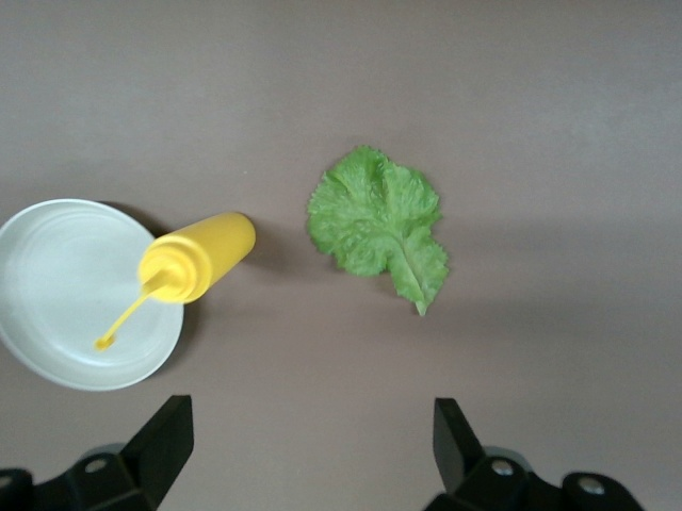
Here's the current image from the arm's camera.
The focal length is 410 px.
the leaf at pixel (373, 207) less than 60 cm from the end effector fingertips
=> Yes
